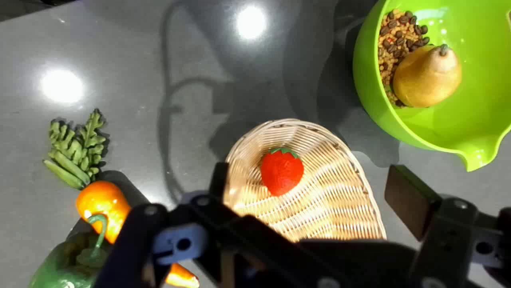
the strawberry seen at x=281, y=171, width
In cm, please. Probably around 5 centimeters.
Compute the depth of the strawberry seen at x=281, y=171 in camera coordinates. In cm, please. Its depth is about 29 centimeters.
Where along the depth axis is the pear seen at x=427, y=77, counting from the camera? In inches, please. Close to 12 inches.
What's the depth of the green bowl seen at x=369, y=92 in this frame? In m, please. Approximately 0.29 meters.
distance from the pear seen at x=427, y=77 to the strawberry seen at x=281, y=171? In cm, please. It comes to 18 centimeters.
